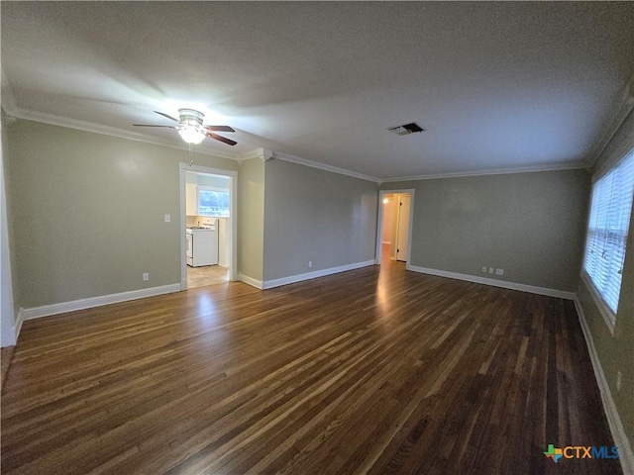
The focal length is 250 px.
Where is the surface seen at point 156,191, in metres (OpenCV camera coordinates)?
(-2.48, -0.71, 3.90)

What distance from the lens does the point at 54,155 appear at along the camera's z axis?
310 cm

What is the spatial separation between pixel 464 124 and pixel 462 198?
3.32 metres

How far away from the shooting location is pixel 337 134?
3.30 m

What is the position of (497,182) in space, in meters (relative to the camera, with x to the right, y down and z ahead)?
(3.68, -1.12, 5.16)

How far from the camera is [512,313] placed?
3.75 meters

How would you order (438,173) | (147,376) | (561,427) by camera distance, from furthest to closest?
(438,173) → (147,376) → (561,427)

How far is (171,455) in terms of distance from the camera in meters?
1.41

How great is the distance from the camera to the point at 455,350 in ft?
8.61

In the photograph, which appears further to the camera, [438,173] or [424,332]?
[438,173]

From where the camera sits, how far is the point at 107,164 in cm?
346

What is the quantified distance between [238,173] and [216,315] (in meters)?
2.76

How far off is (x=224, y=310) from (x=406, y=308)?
2.66 m

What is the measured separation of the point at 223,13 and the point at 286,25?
34 cm

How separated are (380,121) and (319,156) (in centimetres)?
196

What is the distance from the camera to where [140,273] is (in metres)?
3.85

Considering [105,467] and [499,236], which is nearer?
[105,467]

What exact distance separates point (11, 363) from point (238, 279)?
10.1ft

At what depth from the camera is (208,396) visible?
6.20 ft

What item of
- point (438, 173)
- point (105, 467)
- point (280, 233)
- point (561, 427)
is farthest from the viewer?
point (438, 173)

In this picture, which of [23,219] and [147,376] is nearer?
[147,376]

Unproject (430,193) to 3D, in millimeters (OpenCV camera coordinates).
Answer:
(2732, -1062, 6109)

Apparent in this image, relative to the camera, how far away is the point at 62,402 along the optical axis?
5.87 ft
